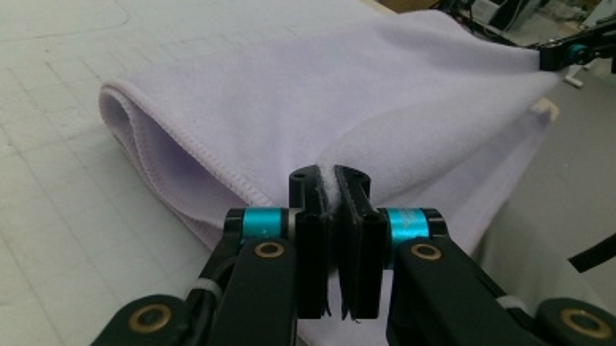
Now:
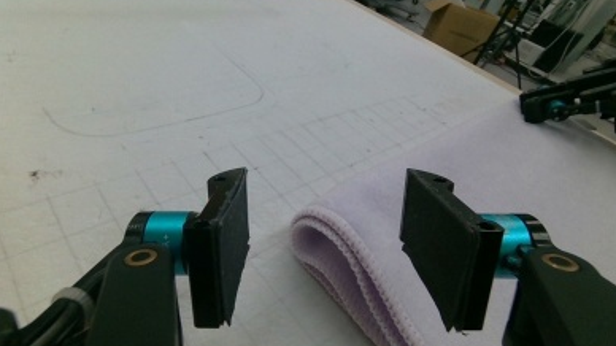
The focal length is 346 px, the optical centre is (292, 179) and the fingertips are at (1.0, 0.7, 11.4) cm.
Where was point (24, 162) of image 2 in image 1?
out of view
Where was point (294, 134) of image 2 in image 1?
[150, 51]
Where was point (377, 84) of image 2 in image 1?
[259, 16]
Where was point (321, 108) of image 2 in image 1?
[188, 32]
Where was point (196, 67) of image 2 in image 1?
out of view
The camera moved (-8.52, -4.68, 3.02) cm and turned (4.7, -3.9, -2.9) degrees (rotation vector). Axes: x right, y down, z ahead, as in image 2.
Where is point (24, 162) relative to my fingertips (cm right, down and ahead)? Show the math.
In image 1: out of view, so can't triangulate
Estimated depth: about 16.3 cm
Right of the camera: about -12.8 cm
Down from the camera: about -0.8 cm
Offset = (right, down, depth) - fingertips = (-12.8, -0.8, 16.3) - (1.0, 0.7, 11.4) = (-13.8, -1.5, 4.9) cm
Between the fingers? no
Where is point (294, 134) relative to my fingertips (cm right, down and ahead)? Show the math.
In image 1: (150, 51)
Lens distortion: small
With the camera's turn undone = (150, 51) rotated by (-4.7, 3.9, 2.9) degrees = (186, 79)
Parallax in x = 186 - 294 = -108 px
Pixels from centre = 186 - 292 = -106 px
Depth = (focal length * move right - pixels from centre * move ahead) / parallax = (346 * (-8.52) - (-106) * 3.02) / (-108) = (-2947.92 - (-320.12)) / (-108) = -2627.8 / (-108) = 24.3 cm
Right of the camera = (x - centre x) * depth / focal length = (294 - 292) * 24.3 / 346 = 0.1 cm
Down from the camera = (y - centre y) * depth / focal length = (134 - 179) * 24.3 / 346 = -3.2 cm
Offset = (right, down, depth) - fingertips = (0.1, -3.2, 24.3) - (1.0, 0.7, 11.4) = (-0.9, -3.9, 12.9) cm
Between the fingers? no
